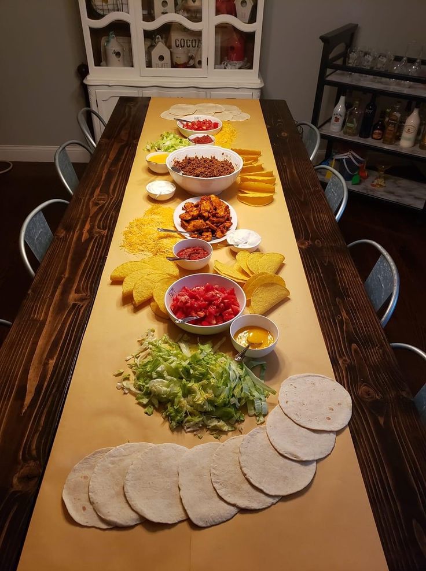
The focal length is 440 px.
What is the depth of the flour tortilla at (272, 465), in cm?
93.9
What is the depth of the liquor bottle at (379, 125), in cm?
322.9
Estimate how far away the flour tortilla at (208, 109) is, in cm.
269.7
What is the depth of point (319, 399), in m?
1.070
